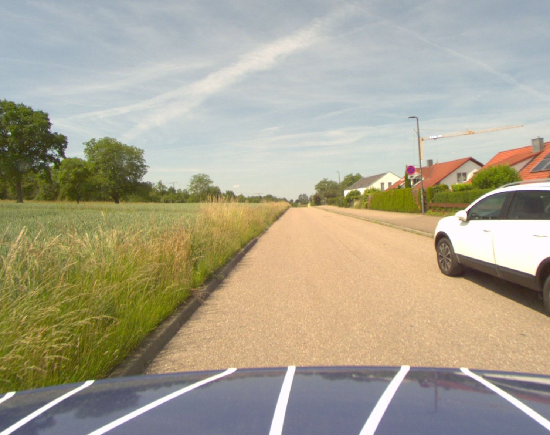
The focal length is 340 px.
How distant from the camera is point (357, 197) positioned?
4742 centimetres

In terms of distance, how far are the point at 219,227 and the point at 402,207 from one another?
64.2 ft

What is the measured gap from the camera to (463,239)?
5.26m

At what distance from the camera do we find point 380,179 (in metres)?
65.2

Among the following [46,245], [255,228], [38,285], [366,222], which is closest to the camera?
[38,285]

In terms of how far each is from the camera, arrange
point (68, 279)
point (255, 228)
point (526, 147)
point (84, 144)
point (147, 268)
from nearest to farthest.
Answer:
point (68, 279)
point (147, 268)
point (255, 228)
point (526, 147)
point (84, 144)

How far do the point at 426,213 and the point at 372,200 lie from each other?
13.7m

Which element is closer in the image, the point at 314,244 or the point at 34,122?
the point at 314,244

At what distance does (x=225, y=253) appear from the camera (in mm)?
8168

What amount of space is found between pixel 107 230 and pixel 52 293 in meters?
5.59

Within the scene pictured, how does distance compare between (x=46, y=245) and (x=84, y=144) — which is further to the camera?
(x=84, y=144)

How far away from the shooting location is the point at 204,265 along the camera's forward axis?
6.26m

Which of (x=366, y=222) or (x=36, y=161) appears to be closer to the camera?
(x=366, y=222)

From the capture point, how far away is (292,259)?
30.3 feet

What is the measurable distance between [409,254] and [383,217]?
562 inches

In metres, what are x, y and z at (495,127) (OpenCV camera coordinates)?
(49.32, -19.96, 71.40)

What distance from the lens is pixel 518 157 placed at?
32386 millimetres

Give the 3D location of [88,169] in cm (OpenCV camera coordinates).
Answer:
(-3961, -1032, 7375)

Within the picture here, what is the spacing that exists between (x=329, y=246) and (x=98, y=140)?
77.6 metres

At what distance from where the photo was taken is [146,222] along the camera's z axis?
11.3 metres

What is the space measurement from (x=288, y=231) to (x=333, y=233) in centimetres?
258

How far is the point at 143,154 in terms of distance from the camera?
3076 inches

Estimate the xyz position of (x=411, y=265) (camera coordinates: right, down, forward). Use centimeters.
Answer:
(320, 110, 770)
